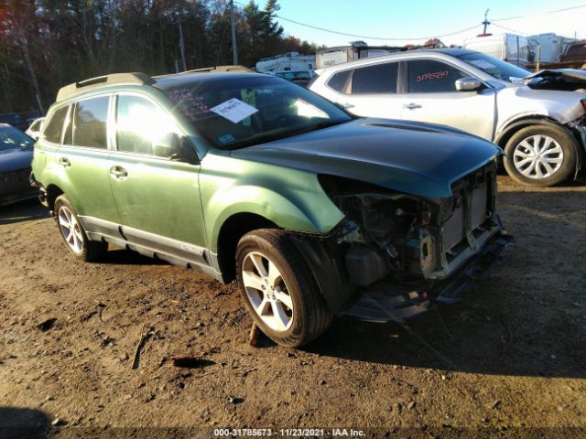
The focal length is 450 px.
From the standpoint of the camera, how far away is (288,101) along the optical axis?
4047 mm

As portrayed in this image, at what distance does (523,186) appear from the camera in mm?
5980

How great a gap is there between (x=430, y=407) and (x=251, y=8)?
72795 millimetres

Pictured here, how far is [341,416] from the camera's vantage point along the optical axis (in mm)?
2408

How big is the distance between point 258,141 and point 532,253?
8.61 ft

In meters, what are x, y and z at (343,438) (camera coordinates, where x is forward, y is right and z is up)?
(2.28, 0.26, -1.10)

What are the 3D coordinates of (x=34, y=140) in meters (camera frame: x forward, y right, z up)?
(9.74, -5.57, 1.70)

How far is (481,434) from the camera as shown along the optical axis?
220 cm

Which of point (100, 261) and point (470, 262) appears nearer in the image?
point (470, 262)

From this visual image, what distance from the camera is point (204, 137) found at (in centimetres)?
328

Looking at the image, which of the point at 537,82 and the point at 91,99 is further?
the point at 537,82

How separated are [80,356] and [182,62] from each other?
172 feet

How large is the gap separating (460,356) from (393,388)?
20.2 inches

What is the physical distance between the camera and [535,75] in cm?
624

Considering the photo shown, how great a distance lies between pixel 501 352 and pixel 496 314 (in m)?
0.45

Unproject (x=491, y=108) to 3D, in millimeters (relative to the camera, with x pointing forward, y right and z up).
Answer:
(6016, 2635, 1479)

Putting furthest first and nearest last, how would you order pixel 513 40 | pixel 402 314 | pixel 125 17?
pixel 125 17
pixel 513 40
pixel 402 314

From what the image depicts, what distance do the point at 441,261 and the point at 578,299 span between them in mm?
1356

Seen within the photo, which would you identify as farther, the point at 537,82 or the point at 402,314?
the point at 537,82

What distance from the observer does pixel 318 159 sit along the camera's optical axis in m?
2.85

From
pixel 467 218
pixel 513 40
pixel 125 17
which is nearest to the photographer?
pixel 467 218

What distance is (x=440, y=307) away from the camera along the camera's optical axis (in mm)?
3299

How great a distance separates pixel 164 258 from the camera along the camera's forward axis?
3830 mm
